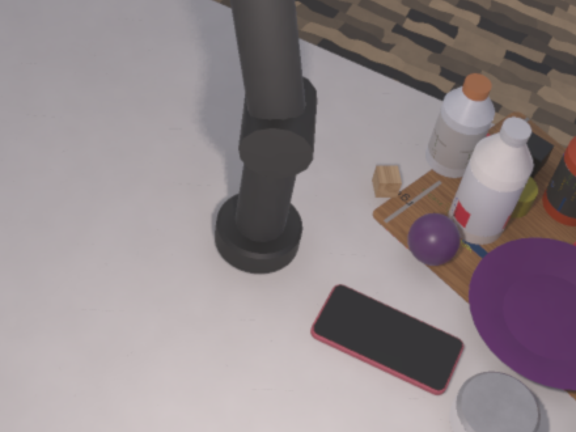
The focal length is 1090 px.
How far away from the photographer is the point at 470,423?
1031 millimetres

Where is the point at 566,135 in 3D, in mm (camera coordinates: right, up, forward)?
(672, 195, 2603)

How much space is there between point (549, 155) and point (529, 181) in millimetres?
64

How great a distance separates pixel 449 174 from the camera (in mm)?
1260

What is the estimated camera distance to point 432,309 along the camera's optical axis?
114.7 cm

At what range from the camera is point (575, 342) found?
1140 millimetres

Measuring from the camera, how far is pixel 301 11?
2737 millimetres

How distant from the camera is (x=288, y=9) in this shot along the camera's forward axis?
35.30 inches

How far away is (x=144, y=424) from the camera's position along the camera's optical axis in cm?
102.7

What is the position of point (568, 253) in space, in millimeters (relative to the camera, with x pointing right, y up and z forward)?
(313, -42, 1200)

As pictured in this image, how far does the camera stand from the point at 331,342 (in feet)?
3.60

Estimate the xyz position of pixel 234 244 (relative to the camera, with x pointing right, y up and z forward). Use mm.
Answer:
(-54, -29, 1122)

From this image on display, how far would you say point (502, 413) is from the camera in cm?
104.2
